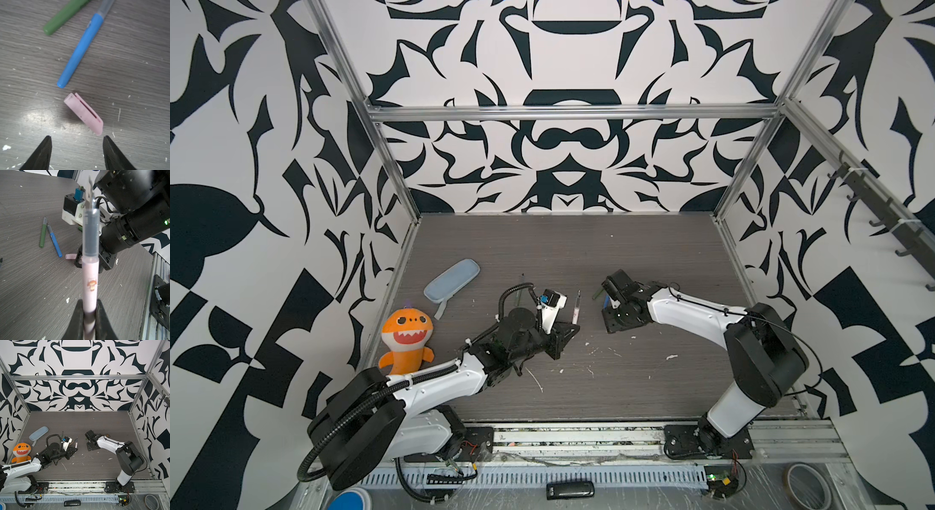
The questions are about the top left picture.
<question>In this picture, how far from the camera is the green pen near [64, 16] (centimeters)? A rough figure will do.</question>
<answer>10 cm.</answer>
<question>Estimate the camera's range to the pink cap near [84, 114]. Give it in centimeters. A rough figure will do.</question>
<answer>12 cm.</answer>
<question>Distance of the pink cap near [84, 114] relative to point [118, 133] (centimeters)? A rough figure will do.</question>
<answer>5 cm.</answer>
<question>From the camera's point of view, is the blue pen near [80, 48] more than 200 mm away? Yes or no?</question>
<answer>No.</answer>
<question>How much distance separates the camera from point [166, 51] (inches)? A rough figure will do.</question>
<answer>5 in.</answer>
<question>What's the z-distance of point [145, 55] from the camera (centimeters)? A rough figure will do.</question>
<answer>11 cm.</answer>
